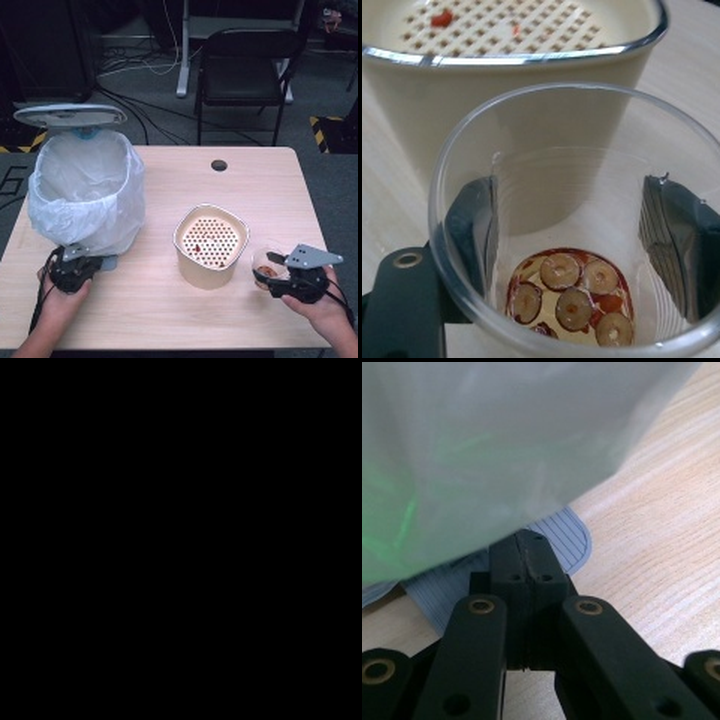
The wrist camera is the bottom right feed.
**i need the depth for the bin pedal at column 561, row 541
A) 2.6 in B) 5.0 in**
B

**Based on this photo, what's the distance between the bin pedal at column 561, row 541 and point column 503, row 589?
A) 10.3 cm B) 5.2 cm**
B

